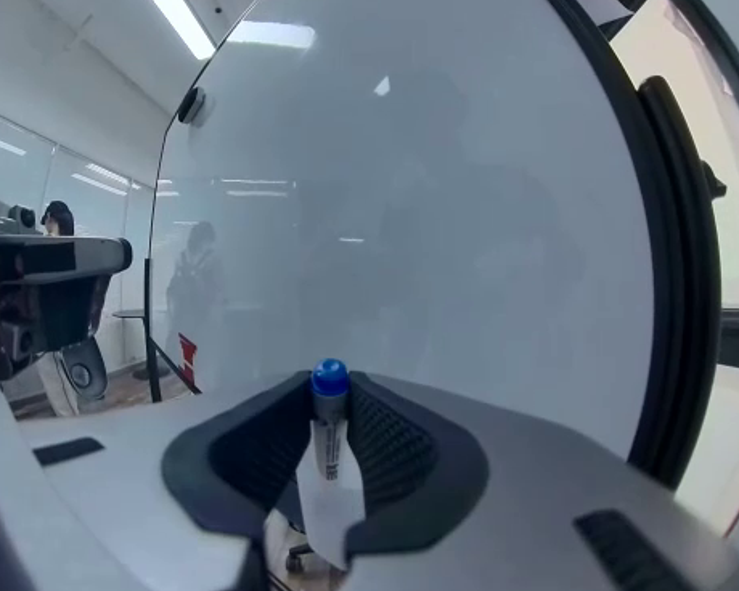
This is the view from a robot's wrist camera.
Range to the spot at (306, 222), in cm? Around 22.5 centimetres.
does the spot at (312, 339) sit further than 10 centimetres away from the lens Yes
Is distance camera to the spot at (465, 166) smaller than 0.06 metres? No
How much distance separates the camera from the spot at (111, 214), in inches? Close to 71.8 inches.
